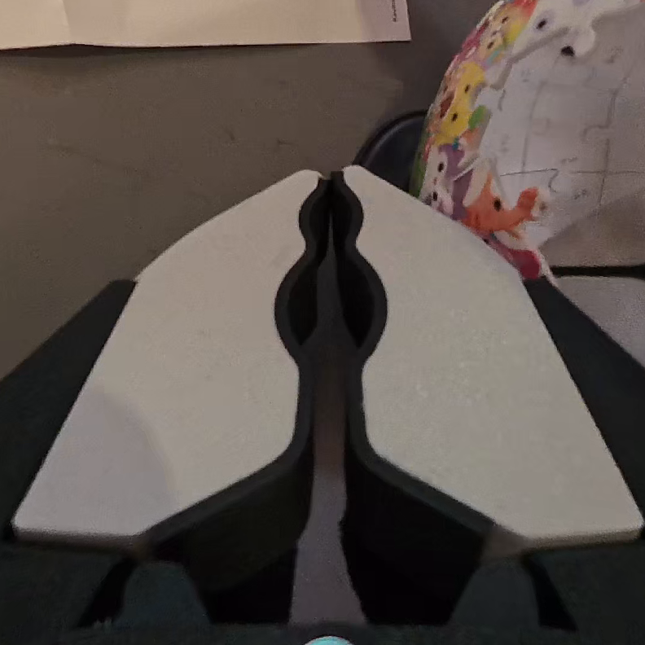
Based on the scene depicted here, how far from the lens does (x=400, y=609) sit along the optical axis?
0.164 metres

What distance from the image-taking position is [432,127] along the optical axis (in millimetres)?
131

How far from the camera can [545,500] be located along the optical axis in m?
0.069

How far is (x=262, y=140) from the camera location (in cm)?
14.8

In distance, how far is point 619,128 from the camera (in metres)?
0.112

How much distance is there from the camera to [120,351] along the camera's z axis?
8.5cm

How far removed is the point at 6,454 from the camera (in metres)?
0.074

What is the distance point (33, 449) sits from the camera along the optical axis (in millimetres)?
75

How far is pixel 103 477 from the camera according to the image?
0.072 m
